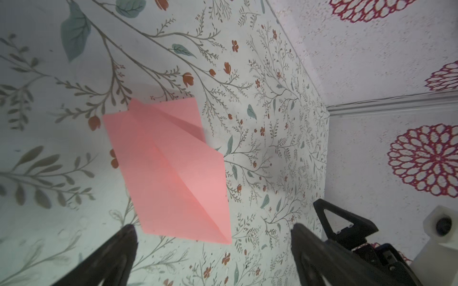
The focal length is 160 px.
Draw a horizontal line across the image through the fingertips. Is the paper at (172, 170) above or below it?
above
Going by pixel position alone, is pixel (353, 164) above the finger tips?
yes
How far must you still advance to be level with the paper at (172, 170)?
7.7 cm
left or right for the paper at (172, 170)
left
